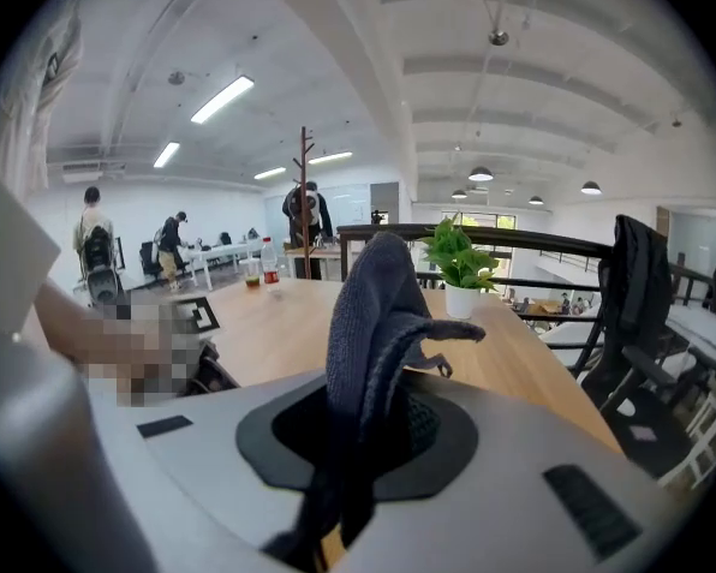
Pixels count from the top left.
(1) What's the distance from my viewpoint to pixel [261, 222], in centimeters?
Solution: 583 centimeters.
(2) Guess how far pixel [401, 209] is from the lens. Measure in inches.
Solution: 192 inches.
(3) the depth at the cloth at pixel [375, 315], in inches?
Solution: 3 inches.
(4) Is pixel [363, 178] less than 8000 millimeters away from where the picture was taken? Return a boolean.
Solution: True
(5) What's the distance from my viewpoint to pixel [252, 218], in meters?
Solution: 5.65 meters.
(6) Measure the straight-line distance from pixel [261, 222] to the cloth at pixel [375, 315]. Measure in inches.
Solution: 279 inches.
